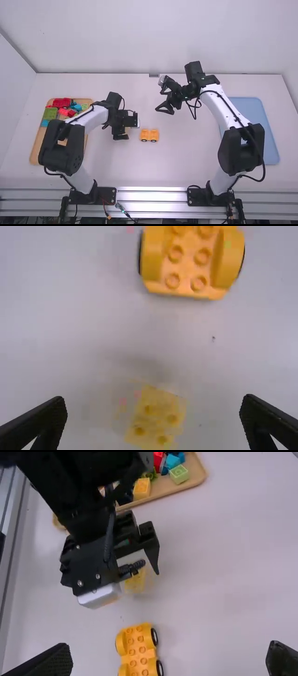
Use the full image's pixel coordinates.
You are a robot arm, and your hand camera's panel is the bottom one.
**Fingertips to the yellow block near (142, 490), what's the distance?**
42.8 cm

